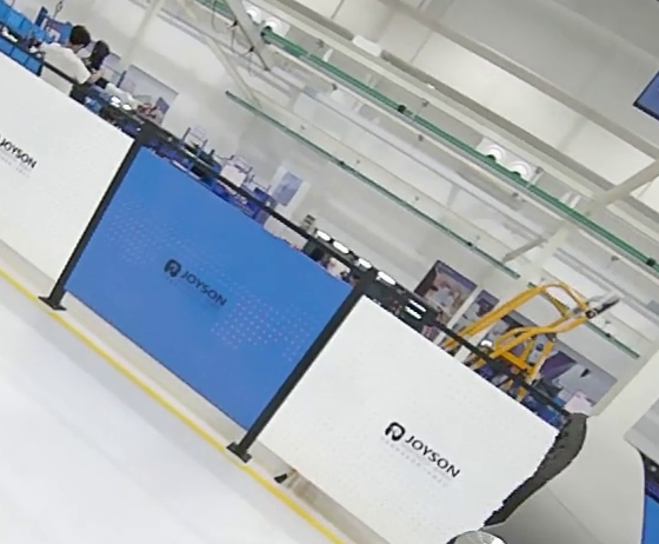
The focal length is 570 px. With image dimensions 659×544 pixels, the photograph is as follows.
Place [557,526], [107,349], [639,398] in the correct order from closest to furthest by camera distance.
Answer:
[557,526] < [107,349] < [639,398]

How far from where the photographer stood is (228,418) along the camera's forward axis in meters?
2.911

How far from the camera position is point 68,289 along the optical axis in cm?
295.8

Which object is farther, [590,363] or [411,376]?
[590,363]

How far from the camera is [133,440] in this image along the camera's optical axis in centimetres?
215.4

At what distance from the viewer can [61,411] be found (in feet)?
6.524

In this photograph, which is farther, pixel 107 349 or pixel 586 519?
pixel 107 349

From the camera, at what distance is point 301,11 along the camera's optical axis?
16.490ft

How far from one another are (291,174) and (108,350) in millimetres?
2729

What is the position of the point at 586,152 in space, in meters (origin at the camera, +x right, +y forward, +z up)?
(1.863, 4.860, 0.866)

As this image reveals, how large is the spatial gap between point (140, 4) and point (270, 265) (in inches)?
130.83

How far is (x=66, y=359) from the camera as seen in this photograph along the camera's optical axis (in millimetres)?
2417

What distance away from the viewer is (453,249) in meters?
4.967

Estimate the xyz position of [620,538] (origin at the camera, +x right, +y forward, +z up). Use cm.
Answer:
(4.2, 8.3, -3.8)

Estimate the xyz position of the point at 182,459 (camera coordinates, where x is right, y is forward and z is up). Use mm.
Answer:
(-650, 2278, -802)

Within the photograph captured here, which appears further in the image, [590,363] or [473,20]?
[473,20]

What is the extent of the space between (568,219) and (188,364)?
3.230 meters

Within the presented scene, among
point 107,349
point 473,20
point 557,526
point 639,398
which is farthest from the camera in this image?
point 473,20

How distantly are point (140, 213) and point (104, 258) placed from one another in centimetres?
32.0

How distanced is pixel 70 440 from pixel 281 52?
4.040 meters

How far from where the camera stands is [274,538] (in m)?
2.185

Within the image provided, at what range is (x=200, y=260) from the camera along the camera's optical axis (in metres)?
2.919

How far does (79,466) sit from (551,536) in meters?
1.995
